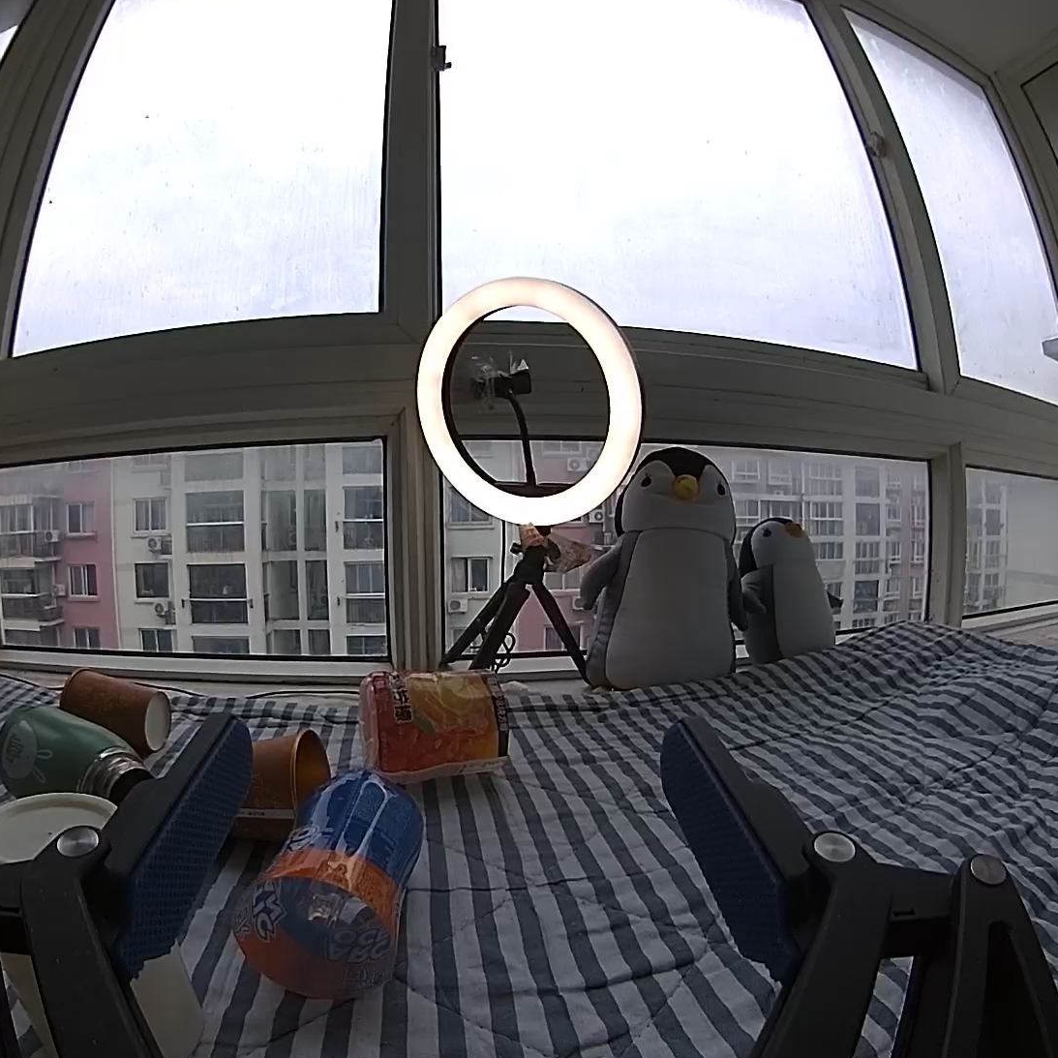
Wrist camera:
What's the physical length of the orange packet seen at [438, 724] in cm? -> 10.4
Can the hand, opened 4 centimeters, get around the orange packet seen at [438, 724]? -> no
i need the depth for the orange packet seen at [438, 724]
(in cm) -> 40.1
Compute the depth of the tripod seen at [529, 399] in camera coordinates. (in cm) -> 67.2
